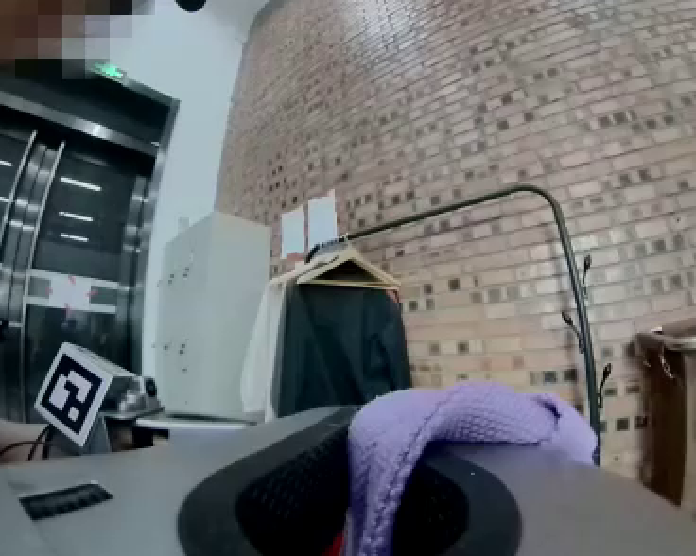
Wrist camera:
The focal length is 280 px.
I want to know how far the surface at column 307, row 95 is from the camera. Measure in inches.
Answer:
74.2 inches
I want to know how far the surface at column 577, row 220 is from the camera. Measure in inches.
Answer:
31.9 inches
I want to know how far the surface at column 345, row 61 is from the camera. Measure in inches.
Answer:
66.2 inches
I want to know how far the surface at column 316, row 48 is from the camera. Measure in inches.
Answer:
76.4 inches
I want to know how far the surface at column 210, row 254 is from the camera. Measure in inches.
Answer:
59.6 inches
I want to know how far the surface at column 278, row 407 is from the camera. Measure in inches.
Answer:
35.8 inches
